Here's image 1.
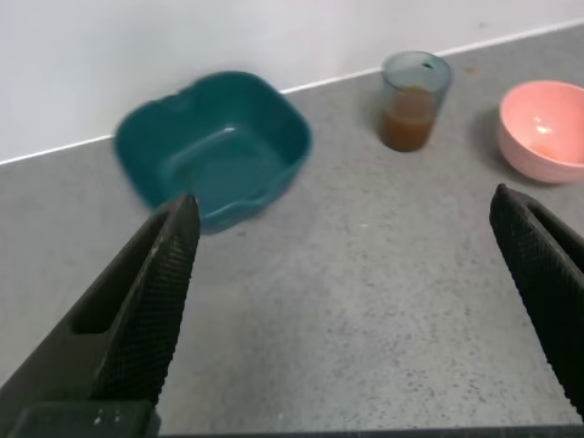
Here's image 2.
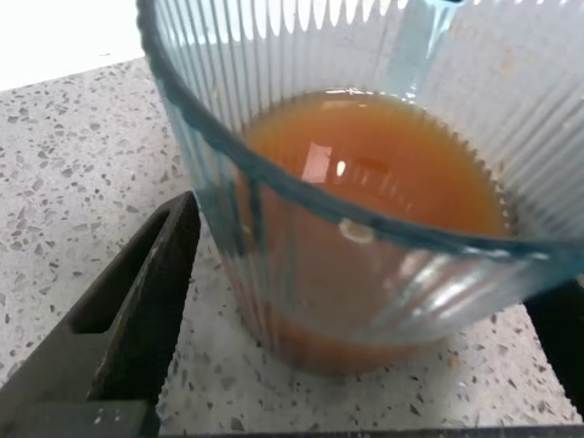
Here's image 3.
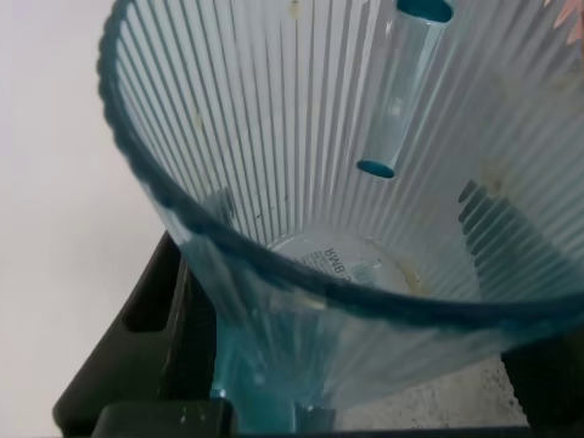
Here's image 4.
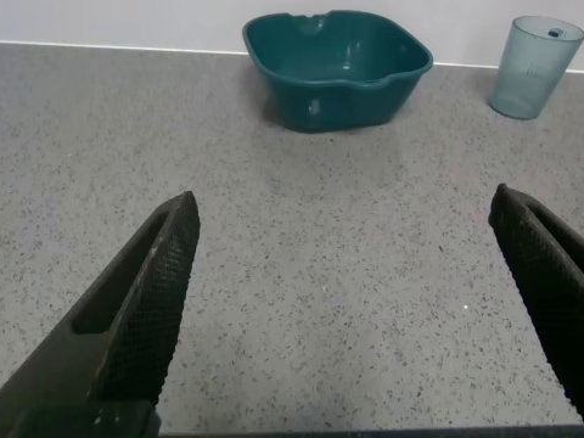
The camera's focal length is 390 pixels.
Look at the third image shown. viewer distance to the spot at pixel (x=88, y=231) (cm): 36
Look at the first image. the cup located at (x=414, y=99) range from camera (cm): 45
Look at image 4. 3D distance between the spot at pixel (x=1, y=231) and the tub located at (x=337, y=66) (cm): 46
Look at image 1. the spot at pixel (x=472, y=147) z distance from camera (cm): 53
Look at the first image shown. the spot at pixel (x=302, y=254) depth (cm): 47
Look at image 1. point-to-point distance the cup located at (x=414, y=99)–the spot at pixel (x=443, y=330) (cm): 26
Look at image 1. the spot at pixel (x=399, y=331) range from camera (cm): 41
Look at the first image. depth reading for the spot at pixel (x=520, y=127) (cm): 51
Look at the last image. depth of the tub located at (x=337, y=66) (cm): 58
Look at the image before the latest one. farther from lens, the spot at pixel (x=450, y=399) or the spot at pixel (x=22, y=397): spot at pixel (x=22, y=397)
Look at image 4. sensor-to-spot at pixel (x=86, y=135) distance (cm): 47
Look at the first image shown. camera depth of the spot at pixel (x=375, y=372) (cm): 39
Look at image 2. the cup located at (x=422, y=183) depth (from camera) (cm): 12
